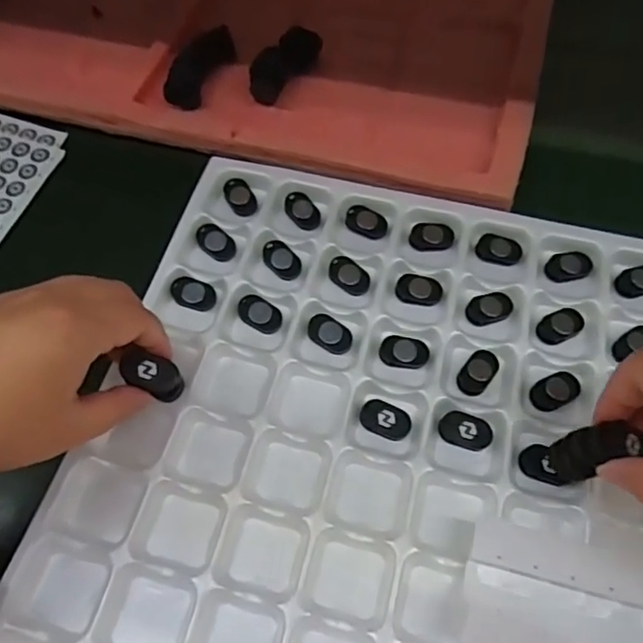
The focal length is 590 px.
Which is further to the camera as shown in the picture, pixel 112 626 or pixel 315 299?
pixel 315 299

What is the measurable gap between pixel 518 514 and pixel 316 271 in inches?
7.17

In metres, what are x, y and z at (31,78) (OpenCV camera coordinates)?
(-0.228, -0.191, 0.466)

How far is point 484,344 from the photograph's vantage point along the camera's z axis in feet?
1.16

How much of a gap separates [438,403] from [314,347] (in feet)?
0.27

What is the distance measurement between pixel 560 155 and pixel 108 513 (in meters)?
0.50

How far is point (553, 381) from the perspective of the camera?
340mm

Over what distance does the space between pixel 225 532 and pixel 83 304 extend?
13.4 cm

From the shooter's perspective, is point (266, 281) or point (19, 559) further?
point (266, 281)

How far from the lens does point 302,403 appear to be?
1.143 ft

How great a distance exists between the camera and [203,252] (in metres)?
0.39

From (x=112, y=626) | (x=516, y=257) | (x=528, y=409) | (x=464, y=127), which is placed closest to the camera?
(x=112, y=626)

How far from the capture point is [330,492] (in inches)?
12.33

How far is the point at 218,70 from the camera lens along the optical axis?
1.540ft

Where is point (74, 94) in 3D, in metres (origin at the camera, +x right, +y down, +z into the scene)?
(-0.189, -0.173, 0.453)

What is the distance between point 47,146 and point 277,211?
0.624 feet

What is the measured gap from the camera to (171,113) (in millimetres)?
452

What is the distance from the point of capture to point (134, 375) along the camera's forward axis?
0.995 ft

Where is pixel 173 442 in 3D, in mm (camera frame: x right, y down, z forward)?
(-82, 67, 329)

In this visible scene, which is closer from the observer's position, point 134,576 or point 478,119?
point 134,576

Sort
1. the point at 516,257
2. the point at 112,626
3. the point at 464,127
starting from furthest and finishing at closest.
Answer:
the point at 464,127 > the point at 516,257 > the point at 112,626

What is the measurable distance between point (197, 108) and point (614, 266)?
319 millimetres

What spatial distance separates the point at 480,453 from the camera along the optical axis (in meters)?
0.33
